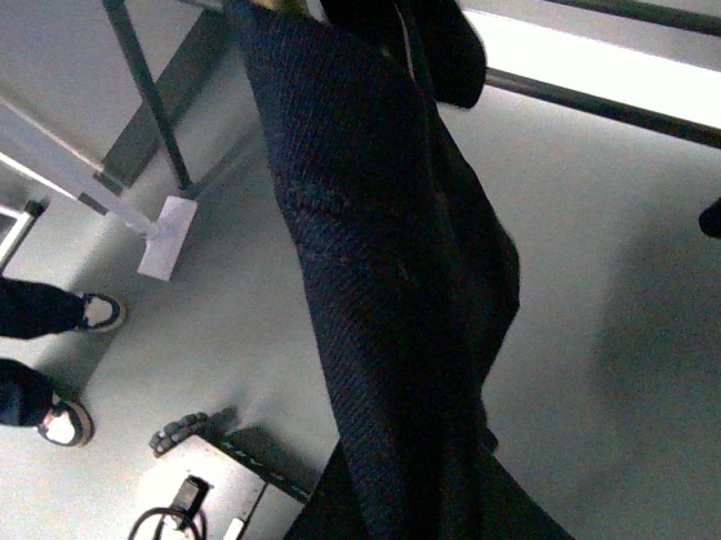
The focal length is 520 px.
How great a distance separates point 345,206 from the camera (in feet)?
0.220

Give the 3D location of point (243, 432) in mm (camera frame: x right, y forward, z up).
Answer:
(-260, 1128, -359)

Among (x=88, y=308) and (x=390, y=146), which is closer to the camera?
(x=390, y=146)

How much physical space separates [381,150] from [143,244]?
137.0 centimetres

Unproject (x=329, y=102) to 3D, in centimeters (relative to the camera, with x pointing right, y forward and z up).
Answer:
(-0.4, 6.9, 2.3)

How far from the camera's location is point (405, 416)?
0.219 ft

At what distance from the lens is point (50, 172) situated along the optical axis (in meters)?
1.029

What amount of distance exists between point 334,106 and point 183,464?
3.671ft

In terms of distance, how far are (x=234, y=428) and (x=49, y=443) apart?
0.463 m

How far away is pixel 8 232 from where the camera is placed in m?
1.347

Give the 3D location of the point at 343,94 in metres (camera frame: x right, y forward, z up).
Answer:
(-0.002, 0.070, 0.024)

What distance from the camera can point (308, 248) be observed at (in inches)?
2.69

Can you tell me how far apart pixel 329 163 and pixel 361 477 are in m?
0.040

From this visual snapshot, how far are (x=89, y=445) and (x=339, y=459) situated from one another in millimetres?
1328

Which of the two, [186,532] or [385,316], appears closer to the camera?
[385,316]

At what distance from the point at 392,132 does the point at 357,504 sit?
0.160 feet

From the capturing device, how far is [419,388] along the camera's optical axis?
6.8 centimetres

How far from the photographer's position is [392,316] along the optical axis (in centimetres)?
6.7

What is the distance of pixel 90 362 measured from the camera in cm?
123.7

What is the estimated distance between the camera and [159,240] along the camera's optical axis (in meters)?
1.289

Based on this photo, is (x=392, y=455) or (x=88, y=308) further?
(x=88, y=308)
